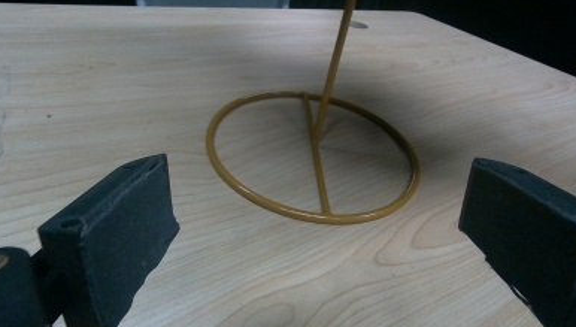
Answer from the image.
Prompt: Depth estimate for the point at <534, 179>, please. (in millimeters)
Response: approx. 77 mm

Prompt: Depth estimate for the point at <572, 236>, please. (in millimeters)
Response: approx. 61 mm

Prompt: Depth estimate for the point at <127, 172>, please. (in millimeters)
Response: approx. 79 mm

Prompt: Depth estimate for the point at <303, 203>, please. (in millimeters)
Response: approx. 201 mm

Prompt: Depth estimate for the point at <243, 173>, please. (in millimeters)
Response: approx. 214 mm

Prompt: Depth estimate for the point at <169, 66>, please. (in millimeters)
Response: approx. 326 mm

Prompt: What is the depth value of the point at <531, 87>? (in millimeters)
Response: approx. 442 mm

